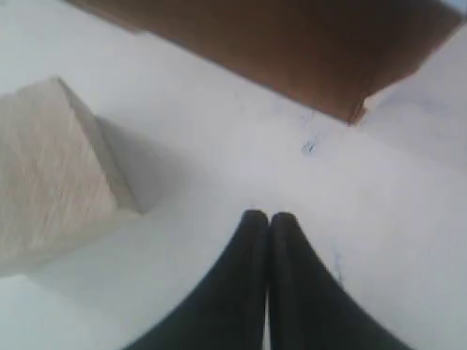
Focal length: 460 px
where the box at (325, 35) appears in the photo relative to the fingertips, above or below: above
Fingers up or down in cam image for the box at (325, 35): up
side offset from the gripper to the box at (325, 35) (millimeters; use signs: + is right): +34
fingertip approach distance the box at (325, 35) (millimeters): 162
